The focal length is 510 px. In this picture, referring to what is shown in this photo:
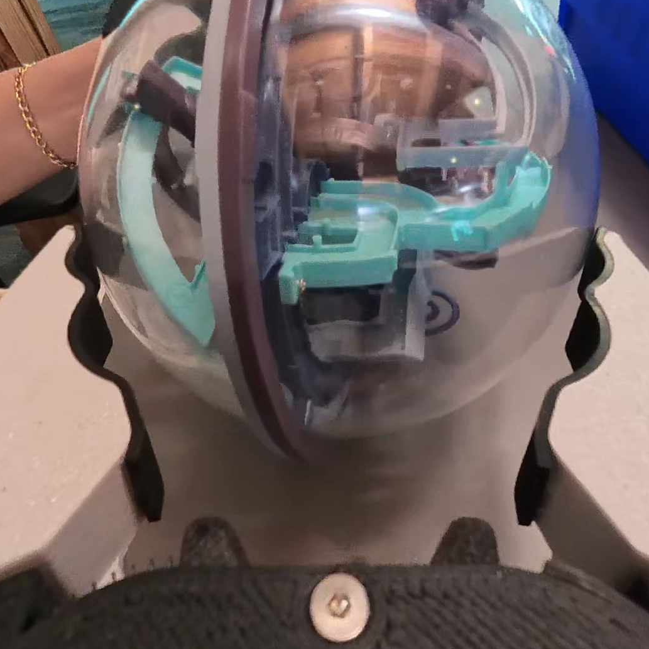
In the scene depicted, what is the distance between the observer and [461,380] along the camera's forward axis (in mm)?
120

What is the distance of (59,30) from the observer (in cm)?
270.2

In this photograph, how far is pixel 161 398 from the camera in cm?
22.9

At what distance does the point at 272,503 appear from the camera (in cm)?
19.5

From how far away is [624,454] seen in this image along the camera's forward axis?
7.1 cm

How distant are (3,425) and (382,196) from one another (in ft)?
0.24

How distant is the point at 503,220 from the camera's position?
0.10 m

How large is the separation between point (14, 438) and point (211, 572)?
0.122 ft

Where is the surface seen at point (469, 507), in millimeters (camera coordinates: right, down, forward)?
(51, 62, 185)

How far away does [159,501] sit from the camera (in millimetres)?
84

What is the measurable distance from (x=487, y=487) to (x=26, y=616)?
0.16m

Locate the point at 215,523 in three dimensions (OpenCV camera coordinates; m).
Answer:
(-0.013, 0.023, 0.064)

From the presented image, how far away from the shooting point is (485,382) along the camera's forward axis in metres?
0.12

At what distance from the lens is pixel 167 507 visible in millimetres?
200

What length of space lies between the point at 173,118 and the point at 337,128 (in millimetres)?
34

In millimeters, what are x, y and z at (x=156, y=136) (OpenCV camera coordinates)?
(-35, -40, 102)
